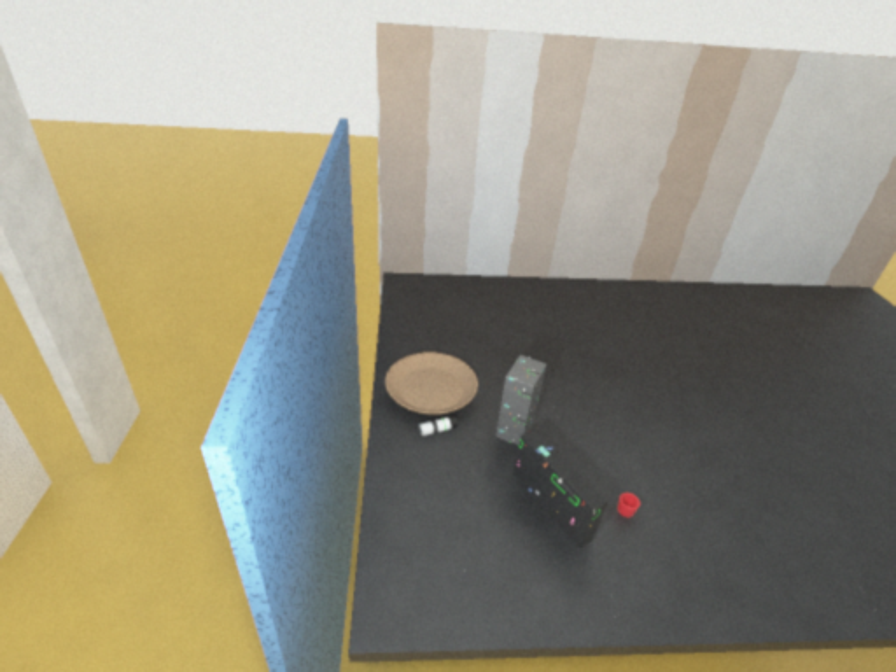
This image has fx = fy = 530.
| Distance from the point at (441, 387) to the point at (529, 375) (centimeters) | 23.2 |
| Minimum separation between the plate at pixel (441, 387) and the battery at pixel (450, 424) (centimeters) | 1.0 |
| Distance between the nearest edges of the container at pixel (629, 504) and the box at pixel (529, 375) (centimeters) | 18.9 |
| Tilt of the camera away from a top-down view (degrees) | 54 |
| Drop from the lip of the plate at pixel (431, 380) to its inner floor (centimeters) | 1.9 |
